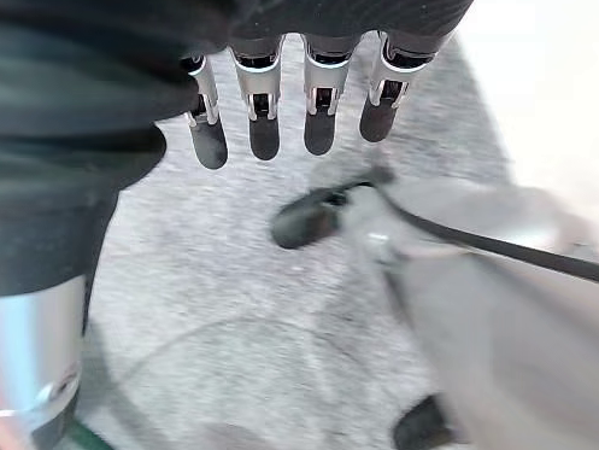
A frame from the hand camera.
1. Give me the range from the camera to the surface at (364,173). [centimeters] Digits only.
59.2
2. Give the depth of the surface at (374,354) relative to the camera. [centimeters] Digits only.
61.1
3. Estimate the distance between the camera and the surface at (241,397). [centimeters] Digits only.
62.3
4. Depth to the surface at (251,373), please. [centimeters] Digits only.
61.8
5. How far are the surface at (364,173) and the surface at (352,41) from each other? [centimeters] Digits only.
49.7
